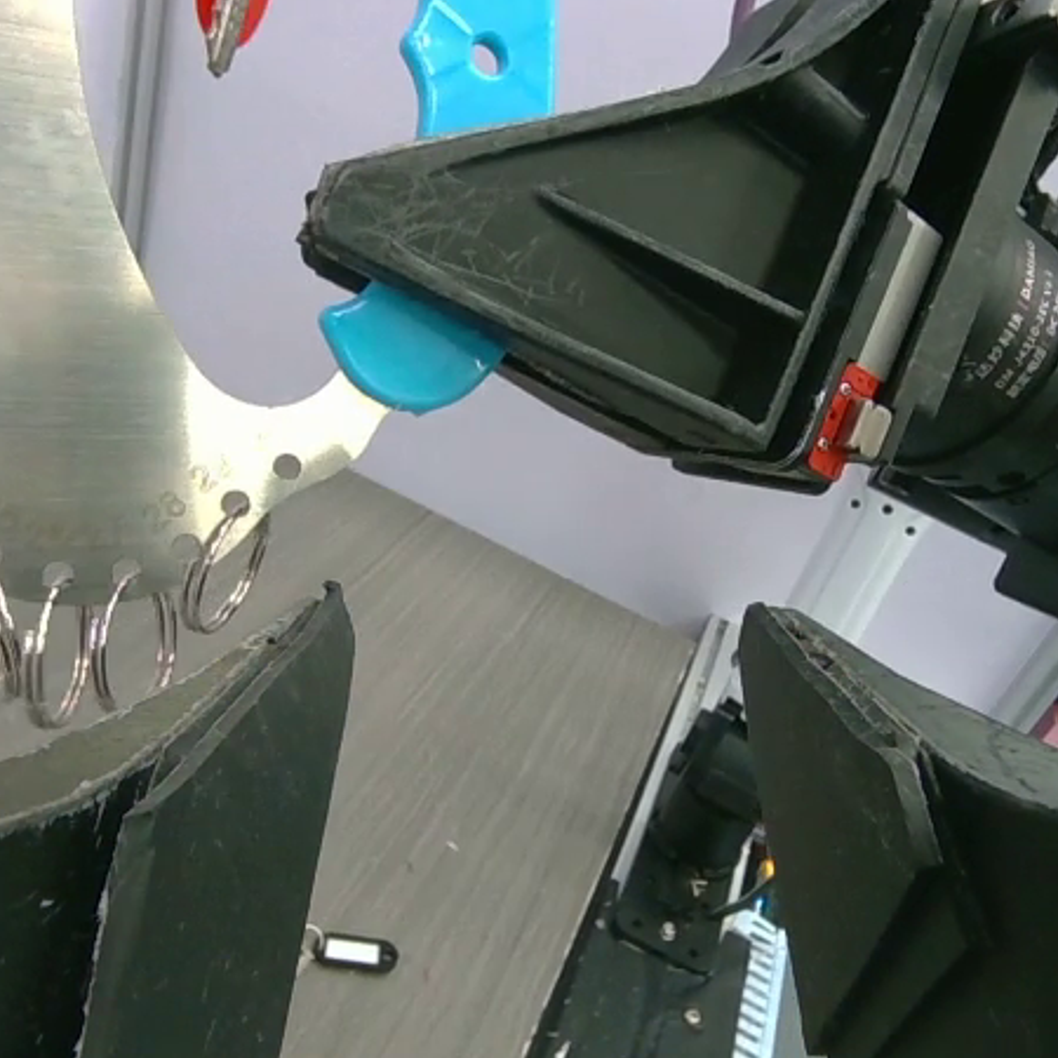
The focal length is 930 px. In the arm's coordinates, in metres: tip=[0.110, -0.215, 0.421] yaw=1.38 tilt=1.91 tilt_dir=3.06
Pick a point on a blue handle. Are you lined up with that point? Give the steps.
Blue handle: pixel (478, 48)
Spot straight below the gripper: below the image
Offset right in the image ~ -0.036 m
Offset up in the image ~ 0.048 m
Image right, in the arm's axes = (cos(yaw), sin(yaw)) = (cos(1.38), sin(1.38)) = (0.190, 0.982)
Image up, in the arm's axes = (-sin(yaw), cos(yaw)) = (-0.982, 0.190)
Move = offset right * image right + offset up * image up = -0.036 * (0.190, 0.982) + 0.048 * (-0.982, 0.190) = (-0.054, -0.026) m
Goal = tip + move = (0.110, -0.215) + (-0.054, -0.026) = (0.056, -0.241) m
Length of the move = sqrt((-0.054)**2 + (-0.026)**2) = 0.060 m
Lined up (within 0.02 m)? 0.060 >= 0.02, so no
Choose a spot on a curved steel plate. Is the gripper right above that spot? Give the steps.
Curved steel plate: pixel (8, 379)
Spot straight below the gripper: below the image
Offset right in the image ~ -0.083 m
Offset up in the image ~ -0.002 m
Image right, in the arm's axes = (cos(yaw), sin(yaw)) = (cos(1.38), sin(1.38)) = (0.190, 0.982)
Image up, in the arm's axes = (-sin(yaw), cos(yaw)) = (-0.982, 0.190)
Move = offset right * image right + offset up * image up = -0.083 * (0.190, 0.982) + (-0.002) * (-0.982, 0.190) = (-0.014, -0.082) m
Goal = tip + move = (0.110, -0.215) + (-0.014, -0.082) = (0.096, -0.297) m
Length of the move = sqrt((-0.014)**2 + (-0.082)**2) = 0.083 m
Lined up (within 0.02 m)? 0.083 >= 0.02, so no
